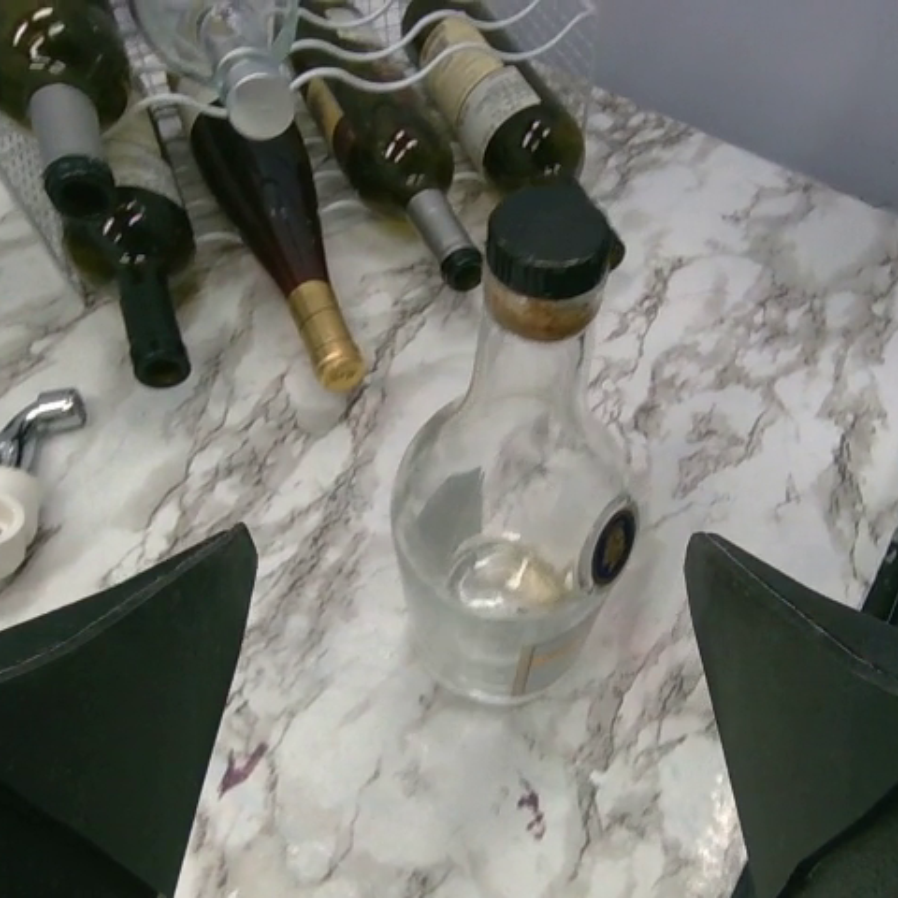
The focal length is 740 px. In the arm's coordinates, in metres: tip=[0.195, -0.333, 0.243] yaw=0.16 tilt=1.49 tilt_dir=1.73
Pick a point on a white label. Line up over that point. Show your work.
White label: at (131, 150)
Spot straight below the gripper: (459, 787)
Error right in the picture: about -0.213 m
Error up in the picture: about 0.337 m
Picture right, in the arm's axes = (cos(yaw), sin(yaw)) = (cos(0.16), sin(0.16)) = (0.987, 0.159)
Picture up, in the arm's axes = (-sin(yaw), cos(yaw)) = (-0.159, 0.987)
Move = error right * picture right + error up * picture up = -0.213 * (0.987, 0.159) + 0.337 * (-0.159, 0.987) = (-0.264, 0.299) m
New position = tip + move = (0.195, -0.333) + (-0.264, 0.299) = (-0.069, -0.034) m
Distance to move = sqrt((-0.264)^2 + 0.299^2) = 0.399 m
Lined up before moving (within 0.02 m)? 0.399 >= 0.02, so no
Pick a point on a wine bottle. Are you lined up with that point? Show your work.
Wine bottle: at (393, 158)
Spot straight below the gripper: (459, 787)
Error right in the picture: about -0.057 m
Error up in the picture: about 0.367 m
Picture right, in the arm's axes = (cos(yaw), sin(yaw)) = (cos(0.16), sin(0.16)) = (0.987, 0.159)
Picture up, in the arm's axes = (-sin(yaw), cos(yaw)) = (-0.159, 0.987)
Move = error right * picture right + error up * picture up = -0.057 * (0.987, 0.159) + 0.367 * (-0.159, 0.987) = (-0.115, 0.353) m
New position = tip + move = (0.195, -0.333) + (-0.115, 0.353) = (0.080, 0.020) m
Distance to move = sqrt((-0.115)^2 + 0.353^2) = 0.371 m
Lined up (within 0.02 m)? 0.371 >= 0.02, so no
